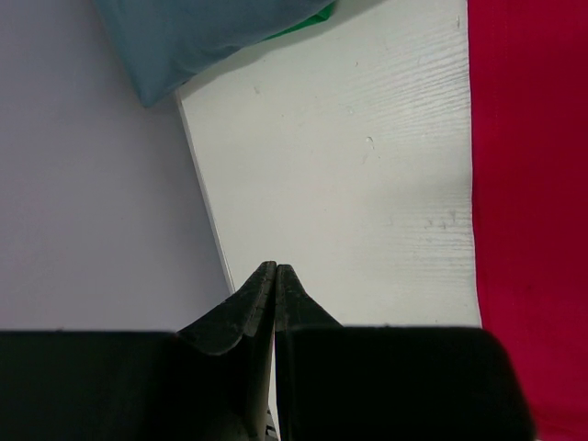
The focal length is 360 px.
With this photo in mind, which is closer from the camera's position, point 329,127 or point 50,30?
point 329,127

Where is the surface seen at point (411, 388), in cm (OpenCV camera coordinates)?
(1.1, 1.5, 3.2)

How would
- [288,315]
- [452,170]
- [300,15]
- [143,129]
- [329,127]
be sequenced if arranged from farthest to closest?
1. [143,129]
2. [329,127]
3. [452,170]
4. [300,15]
5. [288,315]

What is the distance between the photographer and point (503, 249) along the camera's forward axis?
24.0 centimetres

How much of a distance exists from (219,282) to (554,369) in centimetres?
35.7

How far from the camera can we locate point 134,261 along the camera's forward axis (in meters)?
0.386

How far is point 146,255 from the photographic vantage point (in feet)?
1.302

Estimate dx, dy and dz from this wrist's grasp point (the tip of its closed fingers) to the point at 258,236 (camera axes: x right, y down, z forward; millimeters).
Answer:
(-27, -7, 219)

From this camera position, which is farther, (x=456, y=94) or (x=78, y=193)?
(x=78, y=193)

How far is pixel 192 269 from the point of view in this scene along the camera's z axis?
443mm

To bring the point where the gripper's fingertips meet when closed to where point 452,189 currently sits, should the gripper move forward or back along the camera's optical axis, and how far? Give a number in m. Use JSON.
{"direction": "forward", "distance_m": 0.099}

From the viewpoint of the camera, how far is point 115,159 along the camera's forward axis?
1.225 feet

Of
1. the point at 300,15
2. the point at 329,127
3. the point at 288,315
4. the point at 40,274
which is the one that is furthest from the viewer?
the point at 40,274

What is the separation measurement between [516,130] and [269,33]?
0.168 m

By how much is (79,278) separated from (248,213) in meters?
0.174

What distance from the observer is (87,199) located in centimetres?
35.1

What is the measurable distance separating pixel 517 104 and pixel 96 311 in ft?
1.277

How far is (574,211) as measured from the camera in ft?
0.689

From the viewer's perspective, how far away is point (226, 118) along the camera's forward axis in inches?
13.45

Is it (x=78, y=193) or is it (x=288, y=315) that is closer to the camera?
(x=288, y=315)

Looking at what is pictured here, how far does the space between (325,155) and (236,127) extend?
0.319 ft

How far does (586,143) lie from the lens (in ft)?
0.648

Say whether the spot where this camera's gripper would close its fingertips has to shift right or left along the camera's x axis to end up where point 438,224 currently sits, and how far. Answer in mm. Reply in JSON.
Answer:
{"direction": "right", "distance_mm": 114}

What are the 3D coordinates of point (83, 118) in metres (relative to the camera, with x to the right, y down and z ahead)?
(-0.204, -0.107, 0.350)

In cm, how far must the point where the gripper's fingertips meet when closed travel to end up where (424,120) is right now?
16.2

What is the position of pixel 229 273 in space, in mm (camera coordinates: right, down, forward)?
(-72, 55, 422)

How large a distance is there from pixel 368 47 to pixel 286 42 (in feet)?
0.229
